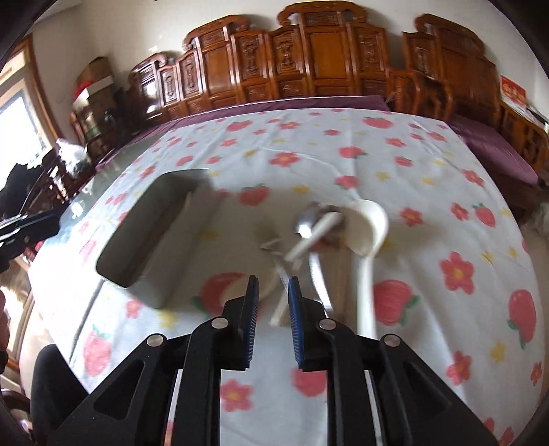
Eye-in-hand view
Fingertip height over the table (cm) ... 8
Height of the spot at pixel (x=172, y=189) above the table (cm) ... 2
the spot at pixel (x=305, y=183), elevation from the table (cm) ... 0
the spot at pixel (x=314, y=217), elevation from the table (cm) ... 2
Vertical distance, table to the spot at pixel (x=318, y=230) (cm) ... 2
